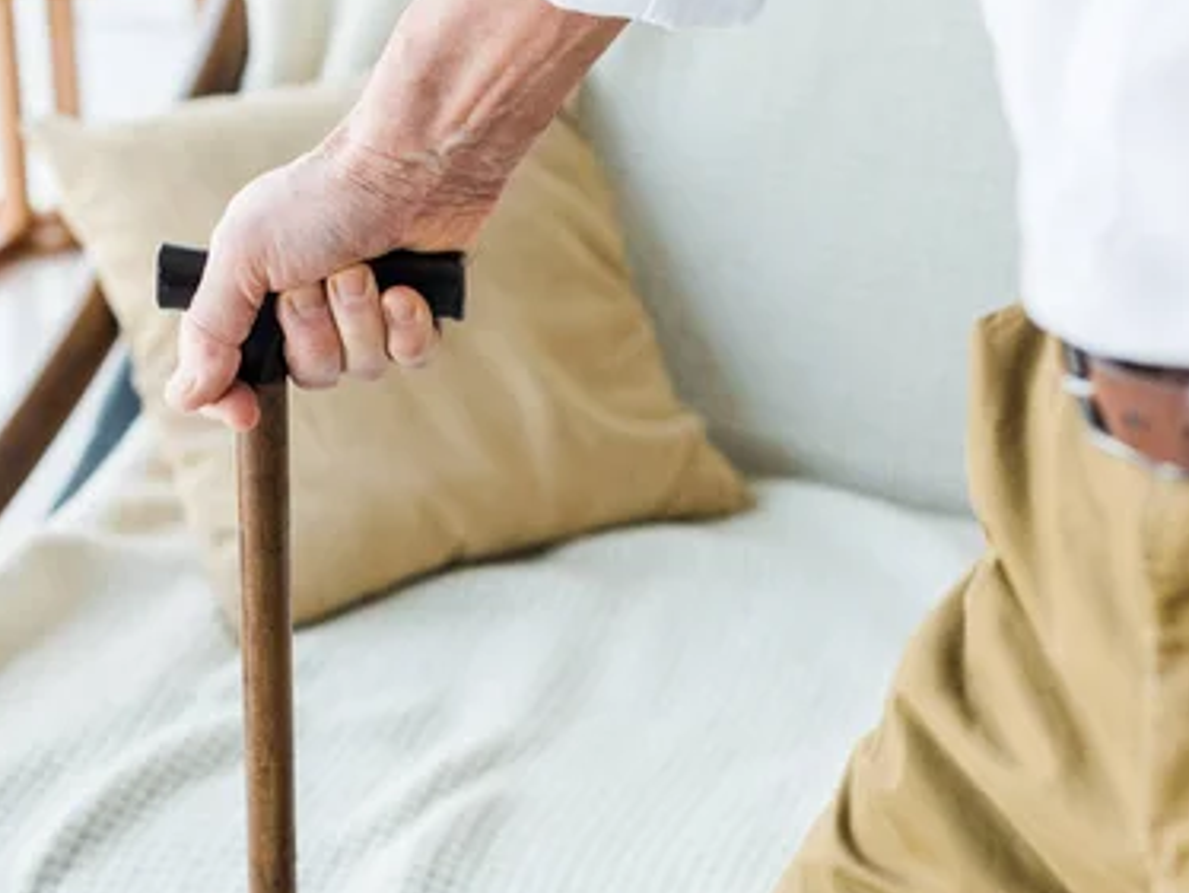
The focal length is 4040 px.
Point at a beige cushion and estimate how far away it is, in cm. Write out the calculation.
Location: (437, 430)
Edge pixels: (42, 150), (723, 513)
Apparent span = sqrt((723 - 42)**2 + (513 - 150)**2) = 772 px
Physical span ~ 41.2 cm
Distance from the camera = focal length * physical span / apparent span = 4040 * 41.2 / 772 = 215.6 cm
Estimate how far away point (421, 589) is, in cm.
214.0
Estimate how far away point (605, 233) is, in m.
2.23
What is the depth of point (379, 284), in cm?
165.4
